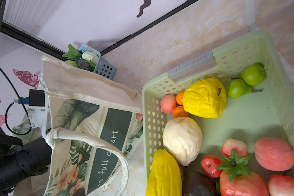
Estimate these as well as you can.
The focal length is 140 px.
TCP aim correction toward the pale-green basket located at (x=284, y=81) (cm; positive means left and up)	[-16.5, 4.6]
TCP approach offset of the pale-green basket located at (x=284, y=81) (cm)	9.3
